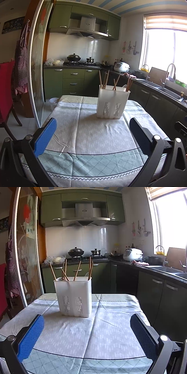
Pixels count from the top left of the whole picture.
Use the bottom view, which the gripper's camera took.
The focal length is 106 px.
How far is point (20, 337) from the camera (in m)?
0.07
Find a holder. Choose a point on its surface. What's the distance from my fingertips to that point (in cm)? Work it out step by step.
Where the fingertips would meet: at (86, 316), depth ~ 12.9 cm
Holder: at (75, 298), depth ~ 39.9 cm
Ahead = object depth - fingertip depth = 39.9 - 12.9 = 27.0 cm
Right of the fingertips ~ -4.1 cm
Down from the fingertips ~ 0.6 cm
Distance = sqrt(ahead**2 + right**2 + down**2) = sqrt(27.0**2 + (-4.1)**2 + 0.6**2) = 27.3 cm
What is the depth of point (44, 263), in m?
1.92
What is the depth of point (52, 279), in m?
1.85
